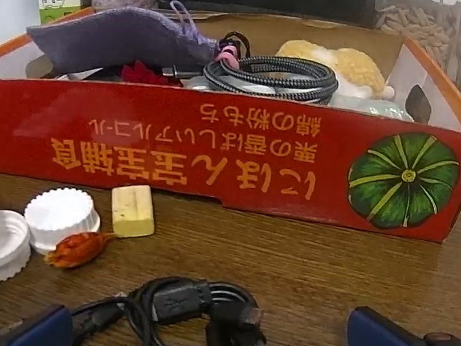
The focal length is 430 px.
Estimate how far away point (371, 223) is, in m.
0.23
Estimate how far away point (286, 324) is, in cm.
18.0
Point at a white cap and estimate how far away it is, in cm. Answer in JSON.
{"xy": [57, 215], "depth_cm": 21.2}
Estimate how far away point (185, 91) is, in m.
0.20
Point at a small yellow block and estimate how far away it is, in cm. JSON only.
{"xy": [133, 207], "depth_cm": 22.6}
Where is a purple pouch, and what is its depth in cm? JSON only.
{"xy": [117, 37], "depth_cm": 29.3}
